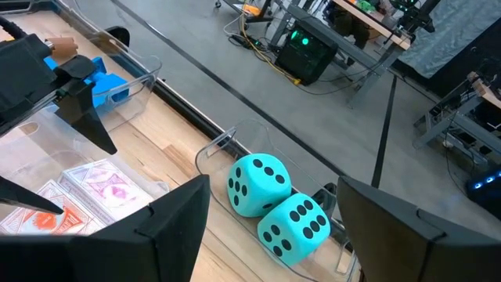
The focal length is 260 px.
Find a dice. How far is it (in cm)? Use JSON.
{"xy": [258, 185], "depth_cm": 38.2}
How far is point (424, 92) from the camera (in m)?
4.804
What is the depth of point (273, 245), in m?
0.386
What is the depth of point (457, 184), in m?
2.835
